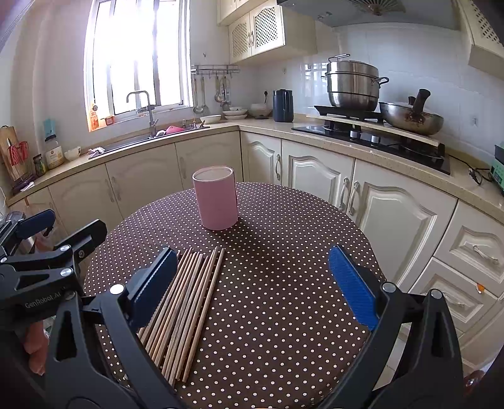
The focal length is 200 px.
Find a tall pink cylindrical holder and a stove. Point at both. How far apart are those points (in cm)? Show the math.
Tall pink cylindrical holder: pixel (214, 183), depth ≈ 35.0 cm
Stove: pixel (412, 149), depth ≈ 59.9 cm
Offset across the image ≈ 75.5 cm
Depth offset = 59.9 - 35.0 = 24.9 cm
Total distance = sqrt(offset across the image^2 + depth offset^2) = sqrt(75.5^2 + 24.9^2) = 79.5 cm
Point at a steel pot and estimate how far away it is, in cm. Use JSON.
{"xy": [401, 115], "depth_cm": 53.9}
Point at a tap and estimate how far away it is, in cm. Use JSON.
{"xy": [153, 122], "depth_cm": 128.1}
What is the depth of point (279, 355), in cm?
16.5
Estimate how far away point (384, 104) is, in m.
0.619
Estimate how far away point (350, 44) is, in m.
0.876
